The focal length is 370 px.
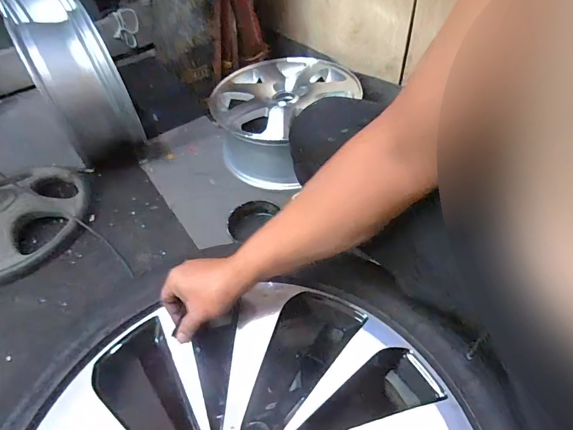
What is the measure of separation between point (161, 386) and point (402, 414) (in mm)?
304

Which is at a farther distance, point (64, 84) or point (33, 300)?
point (64, 84)

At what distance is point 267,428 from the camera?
0.447m

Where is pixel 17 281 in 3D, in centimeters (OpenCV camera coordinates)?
(-62.2, 15.4, 84.5)

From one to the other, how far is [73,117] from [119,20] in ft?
2.372

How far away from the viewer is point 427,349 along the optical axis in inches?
17.98

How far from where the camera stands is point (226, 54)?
112.0cm

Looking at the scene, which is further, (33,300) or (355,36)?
(355,36)

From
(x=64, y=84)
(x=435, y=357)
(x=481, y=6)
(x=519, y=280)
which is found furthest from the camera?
(x=64, y=84)

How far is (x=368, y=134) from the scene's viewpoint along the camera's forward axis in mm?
381

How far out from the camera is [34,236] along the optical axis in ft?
3.017

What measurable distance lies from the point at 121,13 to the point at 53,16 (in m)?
0.486

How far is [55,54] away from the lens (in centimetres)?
94.0

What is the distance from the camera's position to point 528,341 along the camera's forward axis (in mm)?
323

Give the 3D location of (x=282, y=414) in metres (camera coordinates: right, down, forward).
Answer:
(-0.005, 0.249, 0.458)

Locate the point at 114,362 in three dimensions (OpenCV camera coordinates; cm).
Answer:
(-22.8, 19.6, 48.6)

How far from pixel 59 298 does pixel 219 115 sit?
1.878 feet

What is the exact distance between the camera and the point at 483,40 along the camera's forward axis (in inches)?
11.75

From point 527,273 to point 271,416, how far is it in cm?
32.9

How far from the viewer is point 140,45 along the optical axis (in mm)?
1635

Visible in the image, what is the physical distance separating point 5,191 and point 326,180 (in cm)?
93.0

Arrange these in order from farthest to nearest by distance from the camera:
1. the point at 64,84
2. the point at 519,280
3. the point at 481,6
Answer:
1. the point at 64,84
2. the point at 519,280
3. the point at 481,6

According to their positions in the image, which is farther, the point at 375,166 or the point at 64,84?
the point at 64,84
